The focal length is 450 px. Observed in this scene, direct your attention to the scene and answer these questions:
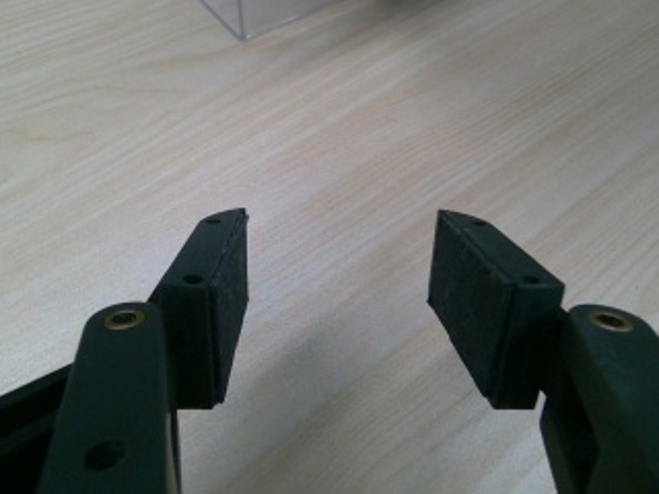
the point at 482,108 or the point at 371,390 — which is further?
the point at 482,108

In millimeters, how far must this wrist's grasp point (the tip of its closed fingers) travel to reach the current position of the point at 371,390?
43

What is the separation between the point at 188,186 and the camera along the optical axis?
0.516 ft

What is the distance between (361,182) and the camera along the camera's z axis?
165 millimetres

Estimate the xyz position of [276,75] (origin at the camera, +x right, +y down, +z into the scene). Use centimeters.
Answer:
(-2.3, -7.3, 18.9)

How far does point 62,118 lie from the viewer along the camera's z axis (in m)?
0.167

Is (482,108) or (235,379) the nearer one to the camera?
(235,379)

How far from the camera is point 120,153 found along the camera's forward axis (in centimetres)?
16.1

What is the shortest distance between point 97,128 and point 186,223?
0.057 meters

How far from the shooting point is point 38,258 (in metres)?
0.138

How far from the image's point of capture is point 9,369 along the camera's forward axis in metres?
0.121

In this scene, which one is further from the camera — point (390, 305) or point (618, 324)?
point (390, 305)

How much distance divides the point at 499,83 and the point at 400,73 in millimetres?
44

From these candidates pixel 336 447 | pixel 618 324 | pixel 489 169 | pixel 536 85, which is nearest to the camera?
pixel 618 324

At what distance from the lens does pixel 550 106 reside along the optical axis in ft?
0.638

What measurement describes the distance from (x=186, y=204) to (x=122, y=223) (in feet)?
0.072

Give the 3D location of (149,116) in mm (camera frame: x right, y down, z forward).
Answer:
(-71, -51, 171)

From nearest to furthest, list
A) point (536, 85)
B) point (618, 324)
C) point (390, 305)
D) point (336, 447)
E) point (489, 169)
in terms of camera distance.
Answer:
point (618, 324)
point (336, 447)
point (390, 305)
point (489, 169)
point (536, 85)

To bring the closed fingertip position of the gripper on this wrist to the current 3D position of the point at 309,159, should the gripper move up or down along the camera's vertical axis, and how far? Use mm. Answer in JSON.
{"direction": "up", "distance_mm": 35}

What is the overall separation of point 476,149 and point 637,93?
0.292 ft

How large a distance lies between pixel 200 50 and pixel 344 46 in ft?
0.210

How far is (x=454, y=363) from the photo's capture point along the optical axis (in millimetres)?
135

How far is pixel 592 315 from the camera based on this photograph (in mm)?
75

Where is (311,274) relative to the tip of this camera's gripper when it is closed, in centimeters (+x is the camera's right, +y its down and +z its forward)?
(-1.1, 0.7, 3.3)

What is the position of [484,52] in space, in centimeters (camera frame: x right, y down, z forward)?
(7.2, -9.0, 20.9)

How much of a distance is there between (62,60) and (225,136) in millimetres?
82

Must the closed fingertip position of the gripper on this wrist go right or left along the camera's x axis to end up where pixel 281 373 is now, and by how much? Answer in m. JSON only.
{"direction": "left", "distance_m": 0.019}
